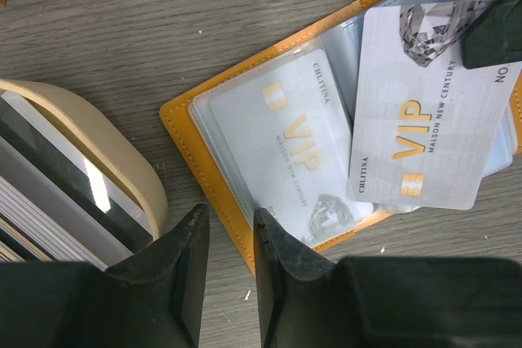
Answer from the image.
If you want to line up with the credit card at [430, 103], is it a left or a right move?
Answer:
Right.
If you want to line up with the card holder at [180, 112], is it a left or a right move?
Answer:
Left.
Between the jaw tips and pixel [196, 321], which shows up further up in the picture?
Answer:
The jaw tips.
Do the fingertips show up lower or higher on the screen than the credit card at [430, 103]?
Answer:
Lower.
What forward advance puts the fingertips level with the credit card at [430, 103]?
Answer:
2.1 cm.
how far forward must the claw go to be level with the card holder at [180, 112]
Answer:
2.8 cm.
